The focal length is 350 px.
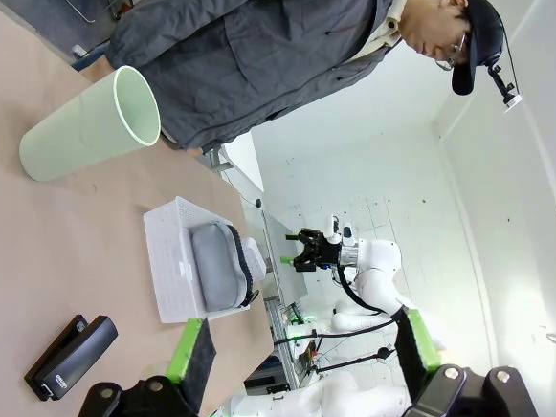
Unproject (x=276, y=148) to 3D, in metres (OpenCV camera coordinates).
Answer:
(-0.021, -0.665, 3.819)

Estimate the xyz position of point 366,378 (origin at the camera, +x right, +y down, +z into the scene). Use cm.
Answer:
(96.1, 184.8, 339.1)

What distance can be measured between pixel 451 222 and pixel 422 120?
1.14m

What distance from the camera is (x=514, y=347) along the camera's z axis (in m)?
2.47

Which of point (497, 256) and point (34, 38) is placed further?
point (497, 256)

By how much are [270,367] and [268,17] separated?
231.1cm

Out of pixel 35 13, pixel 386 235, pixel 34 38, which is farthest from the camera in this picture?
pixel 386 235

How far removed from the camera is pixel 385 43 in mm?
673

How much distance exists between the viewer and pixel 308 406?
35.86 inches

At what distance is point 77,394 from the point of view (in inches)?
11.90

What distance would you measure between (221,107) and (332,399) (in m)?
0.81

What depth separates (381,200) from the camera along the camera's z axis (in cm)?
361.1

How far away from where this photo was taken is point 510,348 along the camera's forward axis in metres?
2.54

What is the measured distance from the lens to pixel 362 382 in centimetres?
339.1

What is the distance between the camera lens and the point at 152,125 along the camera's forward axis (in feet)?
1.18

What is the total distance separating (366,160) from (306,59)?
323.6cm

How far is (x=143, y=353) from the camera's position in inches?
17.93

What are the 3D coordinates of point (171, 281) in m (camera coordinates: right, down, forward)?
(-0.173, 0.118, 0.537)

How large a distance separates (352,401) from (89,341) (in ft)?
2.55

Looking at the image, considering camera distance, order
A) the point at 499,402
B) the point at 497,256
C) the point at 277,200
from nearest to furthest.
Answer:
1. the point at 499,402
2. the point at 497,256
3. the point at 277,200

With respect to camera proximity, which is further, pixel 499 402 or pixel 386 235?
pixel 386 235

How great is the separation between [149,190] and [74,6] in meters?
1.67

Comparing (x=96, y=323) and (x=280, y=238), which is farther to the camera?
(x=280, y=238)
